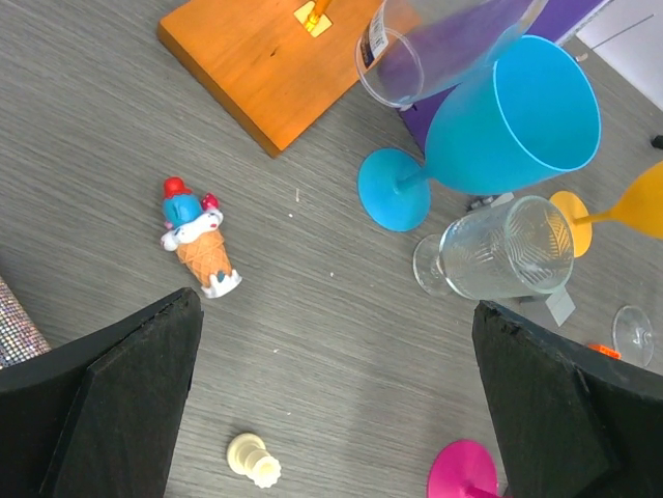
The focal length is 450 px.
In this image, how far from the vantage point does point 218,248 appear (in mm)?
290

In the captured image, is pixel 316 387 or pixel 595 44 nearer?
pixel 316 387

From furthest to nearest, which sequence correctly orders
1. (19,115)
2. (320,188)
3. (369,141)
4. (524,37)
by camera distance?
(369,141), (320,188), (19,115), (524,37)

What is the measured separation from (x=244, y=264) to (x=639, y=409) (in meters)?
0.28

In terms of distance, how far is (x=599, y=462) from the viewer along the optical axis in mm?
75

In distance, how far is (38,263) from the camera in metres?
0.27

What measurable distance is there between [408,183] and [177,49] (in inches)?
7.99

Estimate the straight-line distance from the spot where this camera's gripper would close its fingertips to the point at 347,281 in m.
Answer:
0.21

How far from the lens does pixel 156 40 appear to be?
32.7 cm

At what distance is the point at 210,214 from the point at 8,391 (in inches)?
8.90

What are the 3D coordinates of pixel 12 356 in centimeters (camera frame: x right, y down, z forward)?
(-16.3, 5.5, 23.3)

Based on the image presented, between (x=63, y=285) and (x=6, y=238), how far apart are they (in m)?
0.04

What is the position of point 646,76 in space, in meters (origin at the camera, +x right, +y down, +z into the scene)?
(0.433, -0.237, 0.592)

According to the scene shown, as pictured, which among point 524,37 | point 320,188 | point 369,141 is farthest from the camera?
point 369,141

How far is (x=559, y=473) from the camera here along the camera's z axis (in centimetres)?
8.9

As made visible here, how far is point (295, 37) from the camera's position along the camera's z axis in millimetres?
351

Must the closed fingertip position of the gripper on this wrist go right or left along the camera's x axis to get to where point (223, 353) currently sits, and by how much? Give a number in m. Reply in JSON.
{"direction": "left", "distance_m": 0.076}

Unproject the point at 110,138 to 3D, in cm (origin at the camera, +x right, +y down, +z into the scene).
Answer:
(-14.7, -7.4, 30.2)

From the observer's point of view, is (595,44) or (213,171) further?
(595,44)

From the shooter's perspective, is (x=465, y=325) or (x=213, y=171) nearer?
(x=213, y=171)

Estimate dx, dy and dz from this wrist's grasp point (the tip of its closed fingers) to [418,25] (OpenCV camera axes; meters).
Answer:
(0.038, -0.124, 0.059)

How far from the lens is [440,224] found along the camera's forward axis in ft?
1.34

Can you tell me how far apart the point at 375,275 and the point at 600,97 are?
1.354 feet

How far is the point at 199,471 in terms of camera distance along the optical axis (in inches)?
11.46

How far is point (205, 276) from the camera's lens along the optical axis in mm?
289

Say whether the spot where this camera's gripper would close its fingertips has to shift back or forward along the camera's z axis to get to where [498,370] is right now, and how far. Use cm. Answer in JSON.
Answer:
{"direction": "back", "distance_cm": 2.6}

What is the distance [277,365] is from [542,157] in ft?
0.76
